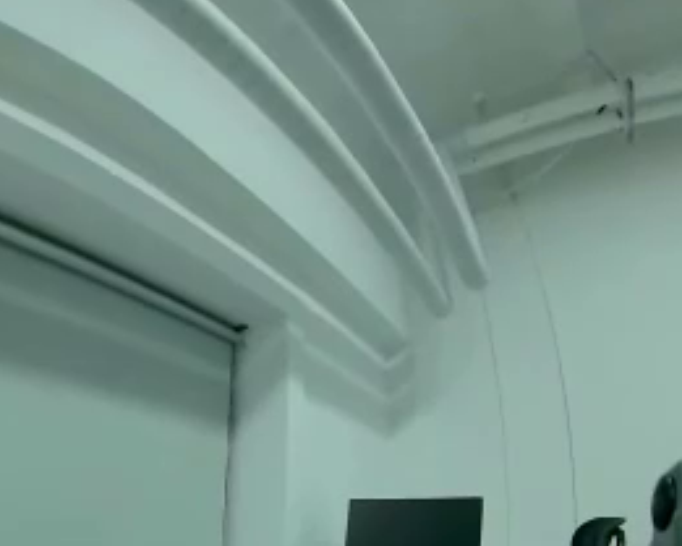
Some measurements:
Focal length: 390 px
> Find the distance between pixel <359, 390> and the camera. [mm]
Roughly 1690 mm
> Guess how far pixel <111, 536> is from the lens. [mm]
Roughly 626 mm
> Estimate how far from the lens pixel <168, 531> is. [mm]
Roughly 772 mm
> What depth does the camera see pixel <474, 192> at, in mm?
Roughly 2497 mm
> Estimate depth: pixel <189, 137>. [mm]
Roughly 946 mm
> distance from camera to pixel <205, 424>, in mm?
Roughly 1037 mm
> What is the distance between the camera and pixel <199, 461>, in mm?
Roughly 965 mm
